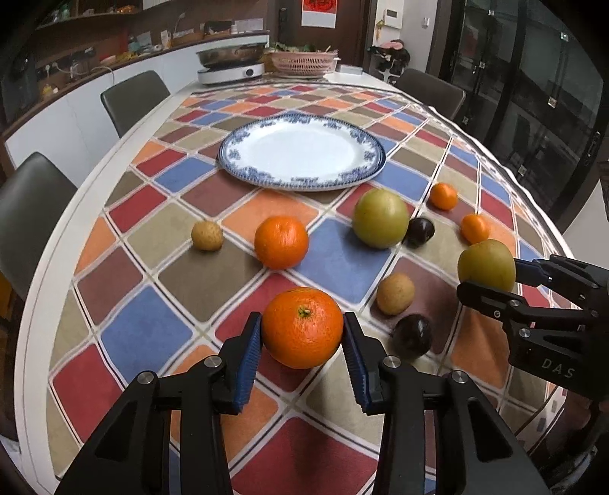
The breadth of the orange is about 4 cm.
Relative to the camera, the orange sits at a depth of 9 cm.
